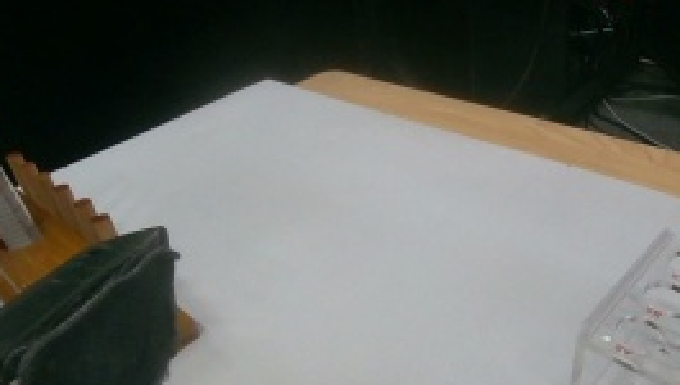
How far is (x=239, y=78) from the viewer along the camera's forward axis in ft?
4.555

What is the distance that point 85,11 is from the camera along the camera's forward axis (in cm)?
105.6

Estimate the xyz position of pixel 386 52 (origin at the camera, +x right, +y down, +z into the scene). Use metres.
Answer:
(0.144, -0.422, 1.702)

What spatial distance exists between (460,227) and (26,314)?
337 millimetres

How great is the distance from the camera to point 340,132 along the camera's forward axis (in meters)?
0.539

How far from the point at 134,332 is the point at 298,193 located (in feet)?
1.241

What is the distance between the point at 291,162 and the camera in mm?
500

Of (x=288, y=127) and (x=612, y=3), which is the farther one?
(x=612, y=3)

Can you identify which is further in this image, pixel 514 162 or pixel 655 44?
pixel 655 44

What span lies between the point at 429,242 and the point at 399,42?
4.653 ft

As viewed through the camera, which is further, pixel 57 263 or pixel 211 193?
pixel 211 193

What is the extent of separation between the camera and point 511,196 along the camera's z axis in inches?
15.77

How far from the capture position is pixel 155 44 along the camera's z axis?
3.884ft

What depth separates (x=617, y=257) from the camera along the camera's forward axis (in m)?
0.327

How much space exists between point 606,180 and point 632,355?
0.796 ft

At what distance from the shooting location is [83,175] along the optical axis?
547mm

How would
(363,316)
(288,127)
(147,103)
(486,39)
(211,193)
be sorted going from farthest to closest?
(486,39) → (147,103) → (288,127) → (211,193) → (363,316)

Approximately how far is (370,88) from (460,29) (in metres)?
1.004

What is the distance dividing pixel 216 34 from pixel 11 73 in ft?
1.493

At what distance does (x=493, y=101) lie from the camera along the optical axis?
1.638 metres

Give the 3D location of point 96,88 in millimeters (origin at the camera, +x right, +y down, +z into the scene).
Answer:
(-453, -194, 1096)

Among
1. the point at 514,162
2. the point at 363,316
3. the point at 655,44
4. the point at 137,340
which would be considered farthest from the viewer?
the point at 655,44

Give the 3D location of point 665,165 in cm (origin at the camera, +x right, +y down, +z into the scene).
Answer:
(26.8, -2.2, 43.7)
